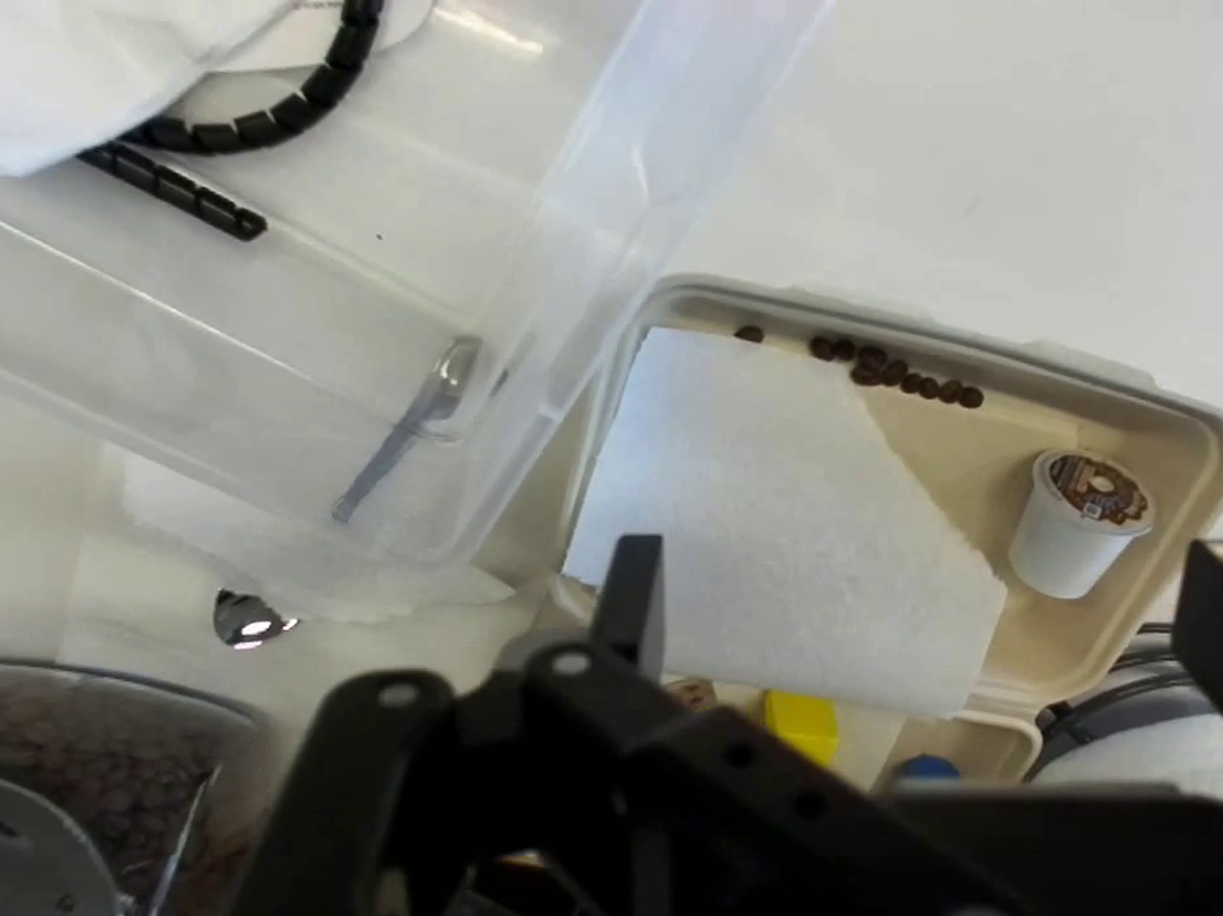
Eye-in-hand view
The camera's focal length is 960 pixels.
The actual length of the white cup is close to 0.06 metres.
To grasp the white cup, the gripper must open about 0.04 metres.
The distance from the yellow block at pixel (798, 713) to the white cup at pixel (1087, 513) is 0.16 metres.
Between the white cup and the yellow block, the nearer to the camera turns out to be the white cup.
